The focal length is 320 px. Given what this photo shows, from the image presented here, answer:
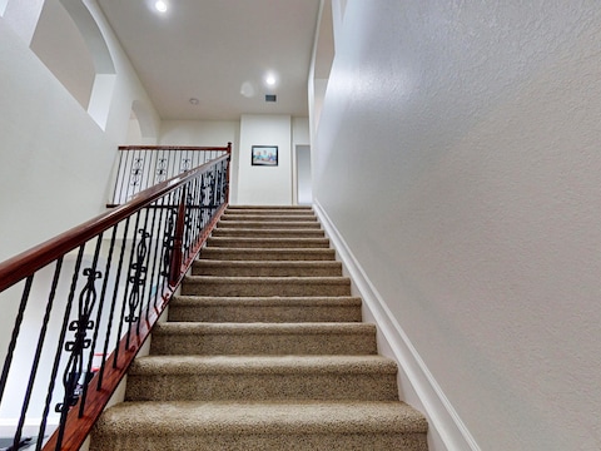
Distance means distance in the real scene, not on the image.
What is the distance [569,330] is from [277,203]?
5692 millimetres

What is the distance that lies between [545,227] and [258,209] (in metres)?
3.68

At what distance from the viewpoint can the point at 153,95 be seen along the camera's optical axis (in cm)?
572

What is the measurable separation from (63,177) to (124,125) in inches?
72.4

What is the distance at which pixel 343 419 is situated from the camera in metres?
1.21

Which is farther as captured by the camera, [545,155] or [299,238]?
[299,238]

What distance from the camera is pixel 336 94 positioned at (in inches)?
118

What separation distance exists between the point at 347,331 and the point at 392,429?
0.58 m

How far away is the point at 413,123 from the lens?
1344 millimetres

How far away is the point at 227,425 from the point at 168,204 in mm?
1363

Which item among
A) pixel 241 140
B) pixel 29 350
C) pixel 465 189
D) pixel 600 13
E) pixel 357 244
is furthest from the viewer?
pixel 241 140

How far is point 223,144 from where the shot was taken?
662 cm

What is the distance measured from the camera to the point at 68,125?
10.4 feet

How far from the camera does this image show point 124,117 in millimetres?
4635

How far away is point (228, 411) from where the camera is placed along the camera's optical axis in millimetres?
1235

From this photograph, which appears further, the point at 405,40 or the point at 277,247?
the point at 277,247

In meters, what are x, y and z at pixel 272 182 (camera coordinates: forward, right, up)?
(6.34, -0.58, 0.85)

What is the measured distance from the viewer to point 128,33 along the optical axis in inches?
172

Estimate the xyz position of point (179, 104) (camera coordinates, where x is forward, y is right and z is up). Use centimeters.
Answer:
(603, -234, 232)

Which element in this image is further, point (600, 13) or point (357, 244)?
point (357, 244)

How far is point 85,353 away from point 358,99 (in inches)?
225

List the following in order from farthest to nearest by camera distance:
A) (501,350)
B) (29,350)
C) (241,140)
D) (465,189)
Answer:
1. (241,140)
2. (29,350)
3. (465,189)
4. (501,350)

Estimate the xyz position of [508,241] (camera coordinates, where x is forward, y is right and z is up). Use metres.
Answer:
(0.83, 0.51, -0.04)
